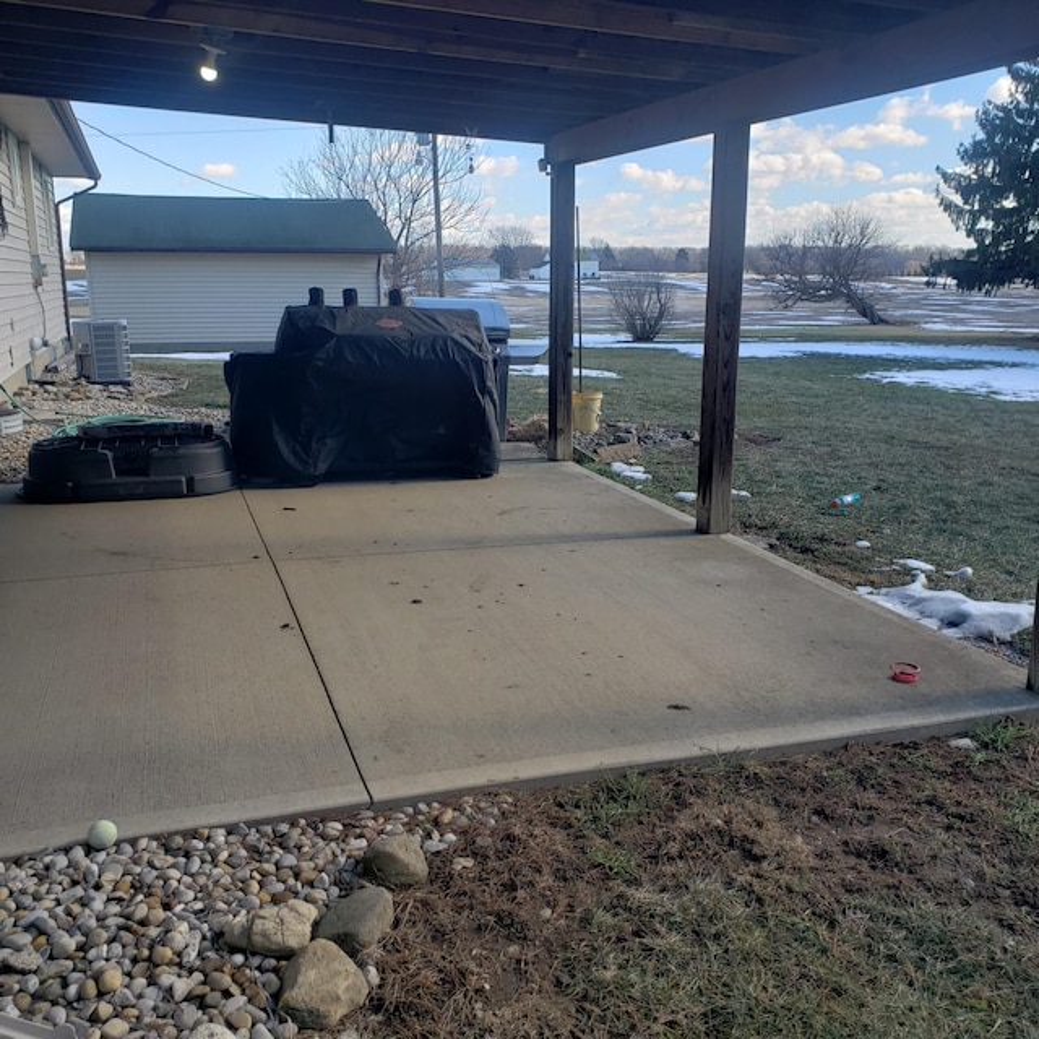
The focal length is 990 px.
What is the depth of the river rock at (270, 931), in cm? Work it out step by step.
Edges: (222, 937), (319, 915)
Actual span ≈ 22.1 cm
Span in pixels = √((319 − 222)² + (937 − 915)²) = 99 px
Depth = focal length × actual span / span in pixels = 990 × 22.1 / 99 = 221.0 cm
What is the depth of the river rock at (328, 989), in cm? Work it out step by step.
Edges: (285, 1014), (347, 954)
Actual span ≈ 18.0 cm
Span in pixels = √((347 − 285)² + (1014 − 954)²) = 86 px
Depth = focal length × actual span / span in pixels = 990 × 18.0 / 86 = 207.2 cm
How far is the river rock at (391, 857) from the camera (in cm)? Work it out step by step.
Edges: (362, 861), (427, 861)
Actual span ≈ 16.2 cm
Span in pixels = 427 − 362 = 65 px
Depth = focal length × actual span / span in pixels = 990 × 16.2 / 65 = 246.7 cm
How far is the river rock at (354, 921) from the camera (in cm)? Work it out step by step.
Edges: (317, 924), (393, 924)
Actual span ≈ 17.4 cm
Span in pixels = 393 − 317 = 76 px
Depth = focal length × actual span / span in pixels = 990 × 17.4 / 76 = 226.7 cm
